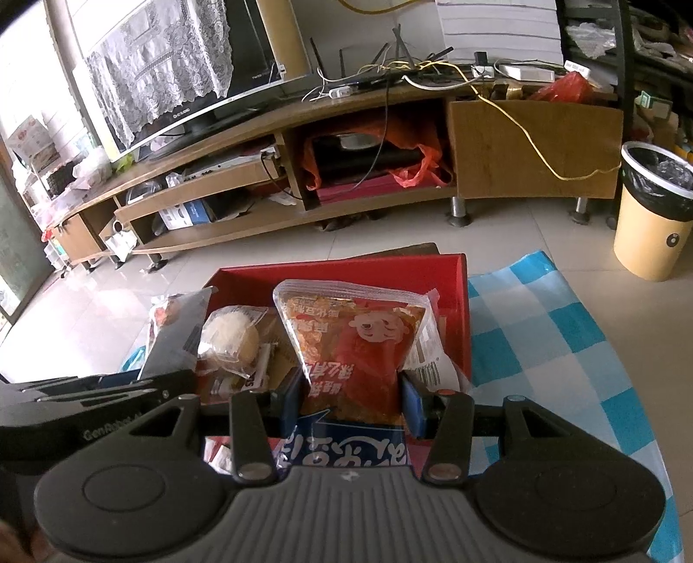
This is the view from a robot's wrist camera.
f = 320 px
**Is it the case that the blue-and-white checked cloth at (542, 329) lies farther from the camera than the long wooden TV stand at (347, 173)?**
no

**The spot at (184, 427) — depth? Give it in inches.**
2.7 in.

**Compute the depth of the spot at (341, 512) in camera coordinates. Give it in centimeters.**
I'd say 4.6 cm.

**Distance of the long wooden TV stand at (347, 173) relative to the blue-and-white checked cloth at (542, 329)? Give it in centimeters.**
Roughly 64.9 cm.

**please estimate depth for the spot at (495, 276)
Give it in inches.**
It's roughly 14.0 in from the lens.

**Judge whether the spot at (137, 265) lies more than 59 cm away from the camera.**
yes

